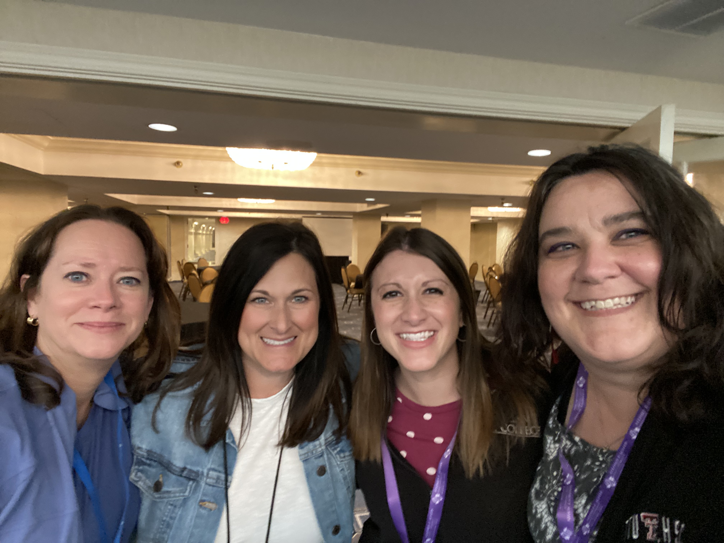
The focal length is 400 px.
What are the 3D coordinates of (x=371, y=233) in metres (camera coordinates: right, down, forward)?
(0.29, -1.21, 12.53)

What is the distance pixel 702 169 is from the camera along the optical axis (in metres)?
2.77

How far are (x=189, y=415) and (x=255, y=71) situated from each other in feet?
5.50

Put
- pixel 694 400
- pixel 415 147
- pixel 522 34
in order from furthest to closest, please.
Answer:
pixel 415 147
pixel 522 34
pixel 694 400

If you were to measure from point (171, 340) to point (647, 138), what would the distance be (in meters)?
2.70

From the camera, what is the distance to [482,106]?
2.36 metres

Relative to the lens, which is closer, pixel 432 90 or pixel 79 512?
pixel 79 512

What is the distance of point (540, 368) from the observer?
4.57 feet

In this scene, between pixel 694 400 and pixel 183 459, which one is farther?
pixel 183 459

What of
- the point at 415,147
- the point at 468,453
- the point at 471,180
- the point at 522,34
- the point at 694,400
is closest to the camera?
the point at 694,400

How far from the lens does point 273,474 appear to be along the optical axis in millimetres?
1281

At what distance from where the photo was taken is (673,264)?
0.87 m

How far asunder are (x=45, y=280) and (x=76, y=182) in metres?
5.69

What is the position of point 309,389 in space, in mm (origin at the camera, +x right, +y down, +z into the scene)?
(-188, 423, 1427)

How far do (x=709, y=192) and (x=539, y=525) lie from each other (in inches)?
38.7

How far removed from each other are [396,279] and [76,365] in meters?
1.01

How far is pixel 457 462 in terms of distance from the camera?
120cm

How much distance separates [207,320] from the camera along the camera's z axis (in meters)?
1.51

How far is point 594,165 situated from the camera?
3.28 feet

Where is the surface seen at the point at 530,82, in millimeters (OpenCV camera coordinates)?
(1041, -1166, 2447)

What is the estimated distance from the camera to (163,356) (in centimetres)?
143

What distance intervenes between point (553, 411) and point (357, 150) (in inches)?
124

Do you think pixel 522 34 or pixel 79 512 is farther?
pixel 522 34
